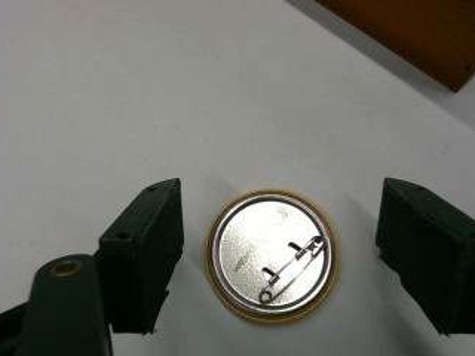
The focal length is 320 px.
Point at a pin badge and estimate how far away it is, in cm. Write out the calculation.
Pixel: (272, 257)
Endpoints: (271, 192), (271, 322)
Apparent size = 322 − 192 = 130 px
Real size ≈ 4.3 cm
Depth = focal length × real size ÷ apparent size = 320 × 4.3 ÷ 130 = 10.6 cm
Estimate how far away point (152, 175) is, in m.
0.12
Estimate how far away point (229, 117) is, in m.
0.13
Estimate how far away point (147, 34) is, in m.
0.16
